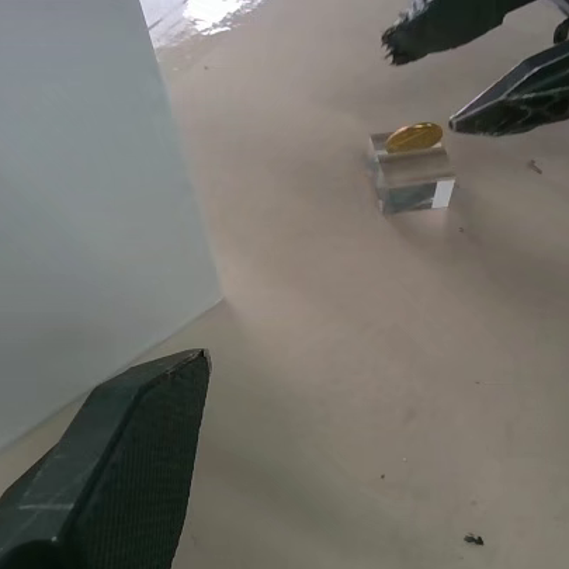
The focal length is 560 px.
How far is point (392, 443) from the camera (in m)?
0.187
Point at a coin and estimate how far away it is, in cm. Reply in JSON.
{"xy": [417, 136], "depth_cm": 23.8}
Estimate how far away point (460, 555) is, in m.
0.170
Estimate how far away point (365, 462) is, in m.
0.183
